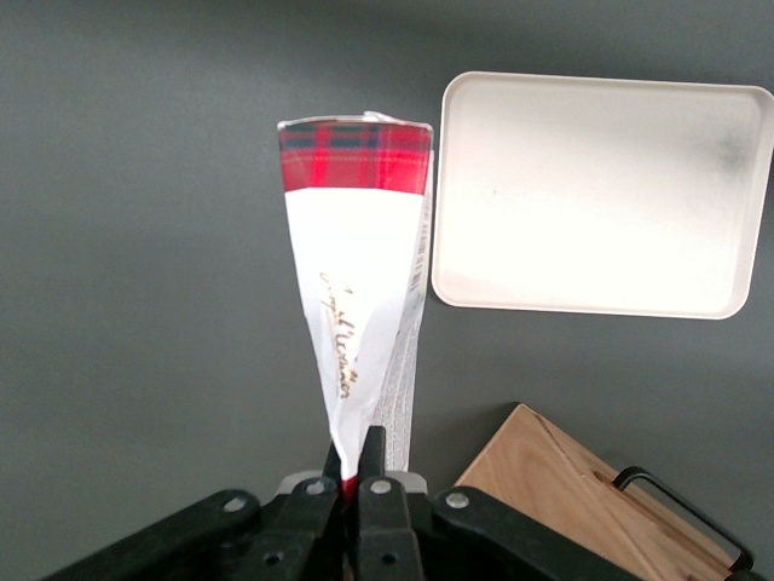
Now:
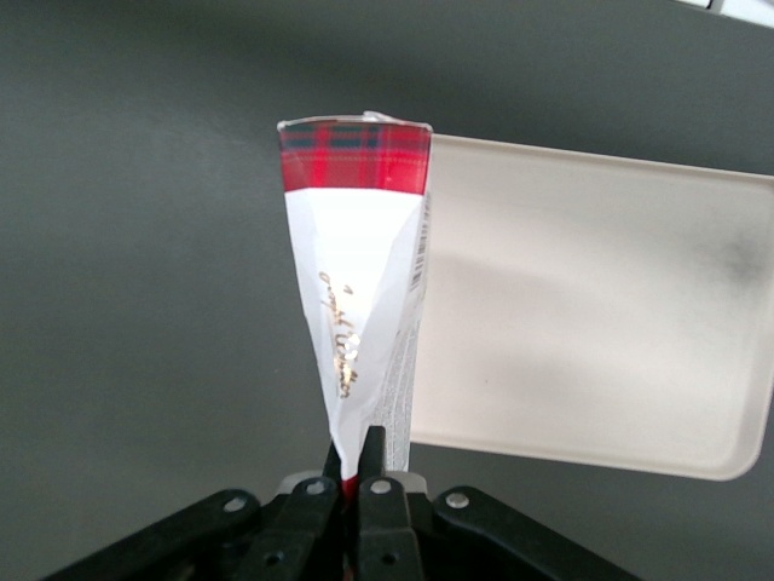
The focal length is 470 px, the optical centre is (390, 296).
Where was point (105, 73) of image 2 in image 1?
[238, 46]
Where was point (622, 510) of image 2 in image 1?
[649, 350]
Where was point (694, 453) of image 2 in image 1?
[701, 302]
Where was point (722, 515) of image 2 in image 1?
[723, 347]
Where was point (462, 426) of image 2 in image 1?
[528, 297]
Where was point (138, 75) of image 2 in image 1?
[263, 46]
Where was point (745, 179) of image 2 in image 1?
[732, 90]
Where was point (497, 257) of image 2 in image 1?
[547, 165]
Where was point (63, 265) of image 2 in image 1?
[215, 200]
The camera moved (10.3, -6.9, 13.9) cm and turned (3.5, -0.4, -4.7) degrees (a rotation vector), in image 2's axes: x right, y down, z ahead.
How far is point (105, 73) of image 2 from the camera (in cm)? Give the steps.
In image 1: (238, 46)
Lens distortion: small
Without the rotation = (238, 46) rotated by (-3.5, 0.4, 4.7) degrees = (265, 71)
Disparity in x = 265 - 105 = 160 px
Pixels from centre = 265 - 390 = -125 px
Depth = (focal length × move right - pixels from centre × move ahead) / disparity = (470 × 10.3 - (-125) × 13.9) / 160 = (4841 - (-1737.5)) / 160 = 6578.5 / 160 = 41.1 cm
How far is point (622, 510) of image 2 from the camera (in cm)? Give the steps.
In image 1: (649, 350)
Lens distortion: small
Without the rotation = (649, 350) rotated by (-3.5, 0.4, 4.7) degrees = (649, 401)
Disparity in y = 401 - 510 = -109 px
Pixels from centre = 401 - 296 = 105 px
Depth = (focal length × move down - pixels from centre × move ahead) / disparity = (470 × (-6.9) - 105 × 13.9) / (-109) = (-3243 - 1459.5) / (-109) = -4702.5 / (-109) = 43.1 cm
